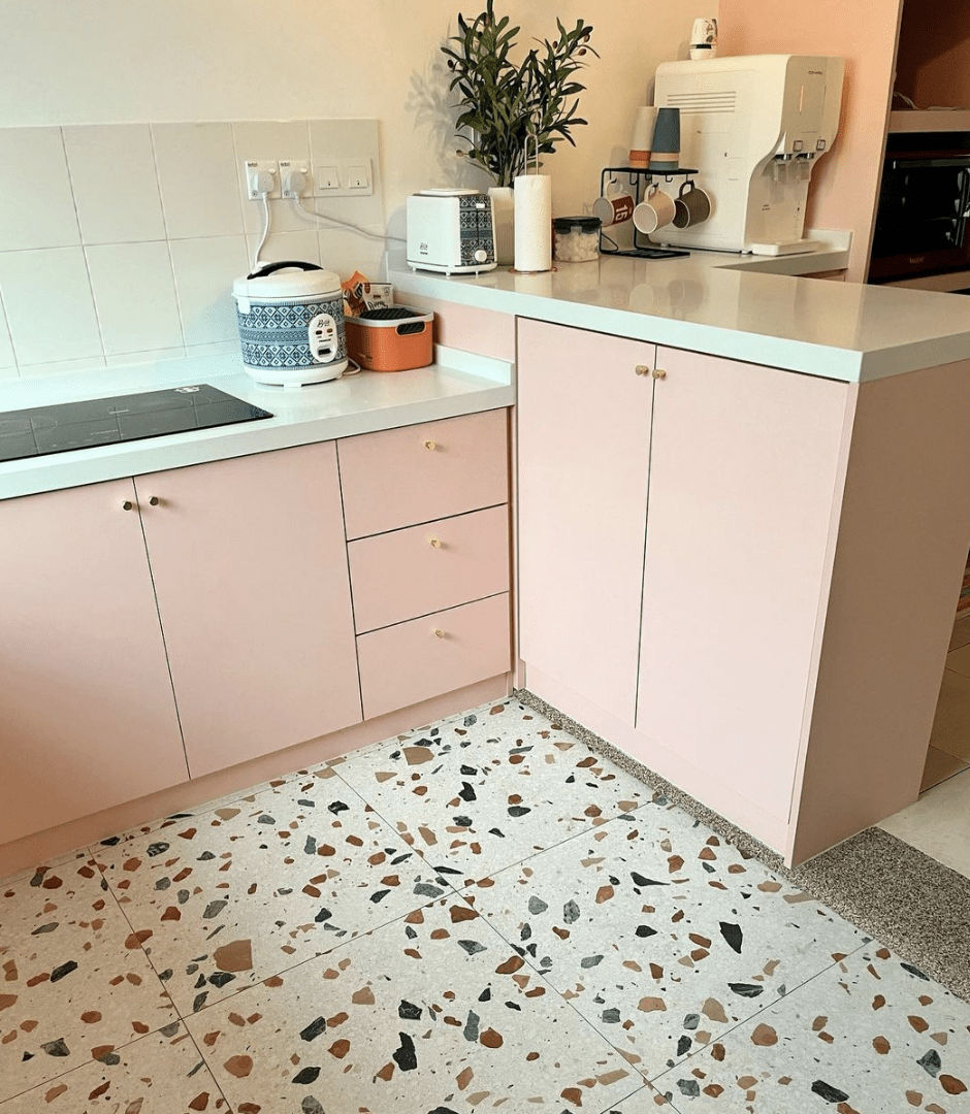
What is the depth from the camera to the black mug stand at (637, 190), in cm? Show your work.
Edges: (601, 171), (698, 171)
Actual size across the view ≈ 27.6 cm
Apparent size = 698 − 601 = 97 px
Focal length ≈ 940 px
Distance from the camera = focal length × actual size ÷ apparent size = 940 × 27.6 ÷ 97 = 267.5 cm
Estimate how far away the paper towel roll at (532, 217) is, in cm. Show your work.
Edges: (532, 174), (532, 271)
Actual size across the view ≈ 23.1 cm
Apparent size = 271 − 174 = 97 px
Distance from the camera = focal length × actual size ÷ apparent size = 940 × 23.1 ÷ 97 = 223.9 cm
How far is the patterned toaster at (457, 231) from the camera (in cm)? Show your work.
Edges: (406, 231), (495, 231)
Actual size across the view ≈ 21.1 cm
Apparent size = 495 − 406 = 89 px
Distance from the camera = focal length × actual size ÷ apparent size = 940 × 21.1 ÷ 89 = 222.9 cm
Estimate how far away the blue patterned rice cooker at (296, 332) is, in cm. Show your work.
Edges: (288, 262), (288, 387)
Actual size across the view ≈ 27.1 cm
Apparent size = 387 − 262 = 125 px
Distance from the camera = focal length × actual size ÷ apparent size = 940 × 27.1 ÷ 125 = 203.8 cm
